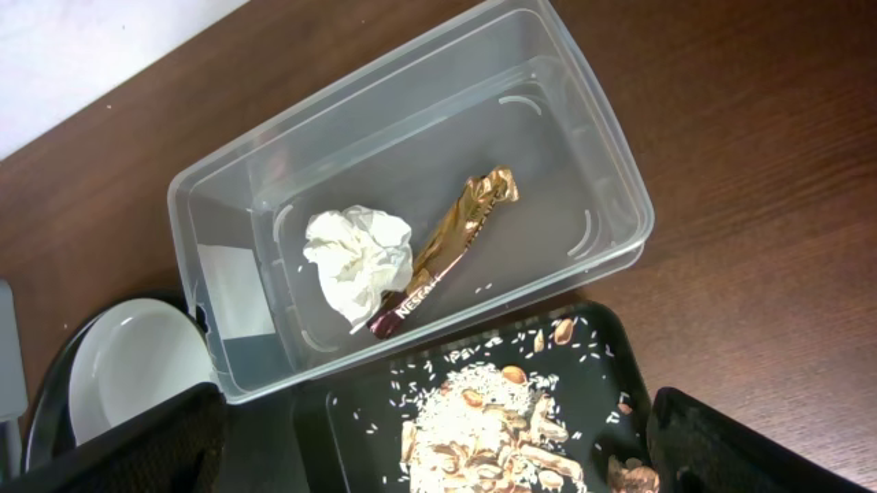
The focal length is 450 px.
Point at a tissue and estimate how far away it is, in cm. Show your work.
Pixel: (356, 260)
Endpoints: (320, 285), (402, 219)
Apparent span = sqrt((402 - 320)^2 + (285 - 219)^2) = 105 px
Physical span ≈ 8.5 cm
Distance = focal length * physical span / apparent span = 450 * 8.5 / 105 = 36.4 cm
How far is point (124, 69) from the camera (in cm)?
51.3
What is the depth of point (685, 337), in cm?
32.5
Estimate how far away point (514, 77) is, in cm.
37.7
